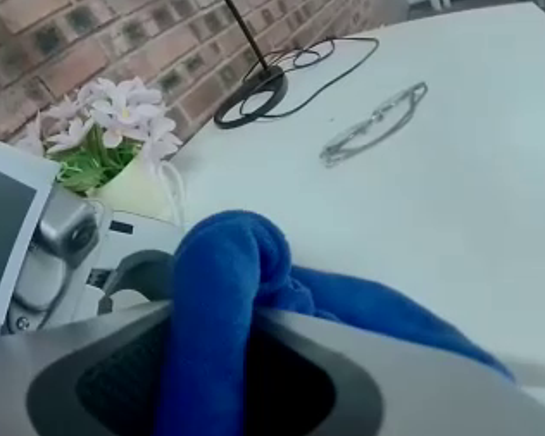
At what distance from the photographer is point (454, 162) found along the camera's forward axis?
7.65 inches

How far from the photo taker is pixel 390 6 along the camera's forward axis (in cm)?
172.4

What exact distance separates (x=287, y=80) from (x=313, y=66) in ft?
0.208

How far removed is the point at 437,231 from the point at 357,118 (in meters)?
0.175

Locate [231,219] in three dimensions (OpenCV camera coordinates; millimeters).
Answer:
(-16, 1, 102)

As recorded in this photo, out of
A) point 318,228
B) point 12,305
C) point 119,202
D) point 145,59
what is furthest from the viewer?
point 145,59

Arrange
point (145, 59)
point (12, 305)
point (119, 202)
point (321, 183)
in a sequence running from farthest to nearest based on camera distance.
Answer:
1. point (145, 59)
2. point (119, 202)
3. point (321, 183)
4. point (12, 305)

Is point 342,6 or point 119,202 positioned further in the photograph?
point 342,6

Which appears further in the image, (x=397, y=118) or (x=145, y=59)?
(x=145, y=59)

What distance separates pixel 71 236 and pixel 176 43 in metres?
0.481

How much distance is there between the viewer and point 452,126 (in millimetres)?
218

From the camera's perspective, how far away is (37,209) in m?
0.078

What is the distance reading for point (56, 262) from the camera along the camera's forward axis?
90 millimetres

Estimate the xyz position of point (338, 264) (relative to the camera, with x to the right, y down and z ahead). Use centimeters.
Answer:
(4.6, 3.3, 18.5)

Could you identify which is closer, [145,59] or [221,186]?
[221,186]

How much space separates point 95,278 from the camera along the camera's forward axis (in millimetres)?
114

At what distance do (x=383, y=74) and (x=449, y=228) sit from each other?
0.266 metres

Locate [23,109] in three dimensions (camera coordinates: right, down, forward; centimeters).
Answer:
(-34.3, -14.1, 23.4)

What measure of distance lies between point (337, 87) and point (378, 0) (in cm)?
183.9

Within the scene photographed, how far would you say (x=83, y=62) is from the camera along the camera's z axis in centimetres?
28.5

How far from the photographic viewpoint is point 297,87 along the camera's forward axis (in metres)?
0.428

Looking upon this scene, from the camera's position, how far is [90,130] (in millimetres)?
244

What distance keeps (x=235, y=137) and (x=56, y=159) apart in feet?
0.857
